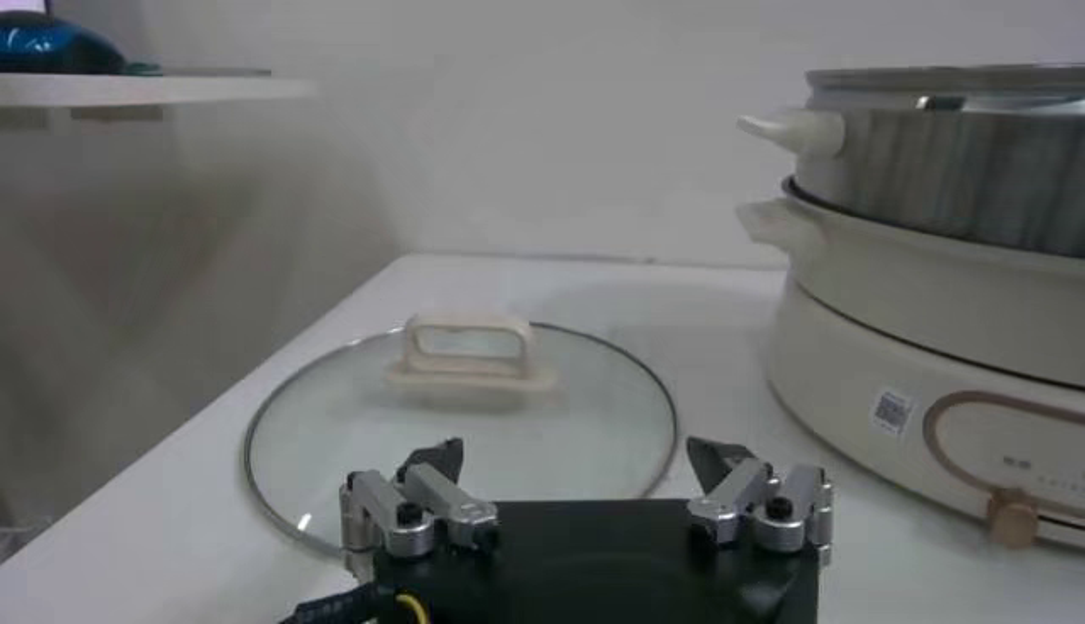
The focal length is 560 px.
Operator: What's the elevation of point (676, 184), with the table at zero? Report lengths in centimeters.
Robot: ~9.9 centimetres
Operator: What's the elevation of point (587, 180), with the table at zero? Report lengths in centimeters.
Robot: ~10.0 centimetres
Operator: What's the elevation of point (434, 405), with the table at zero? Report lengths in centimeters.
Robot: ~0.0 centimetres
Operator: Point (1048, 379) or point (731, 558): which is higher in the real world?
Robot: point (731, 558)
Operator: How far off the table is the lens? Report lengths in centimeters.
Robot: ~21.5 centimetres
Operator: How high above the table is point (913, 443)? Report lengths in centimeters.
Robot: ~4.0 centimetres
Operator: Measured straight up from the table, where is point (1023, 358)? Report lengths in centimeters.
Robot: ~10.0 centimetres
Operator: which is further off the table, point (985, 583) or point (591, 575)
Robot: point (591, 575)
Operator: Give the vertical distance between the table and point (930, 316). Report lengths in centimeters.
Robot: ~10.8 centimetres
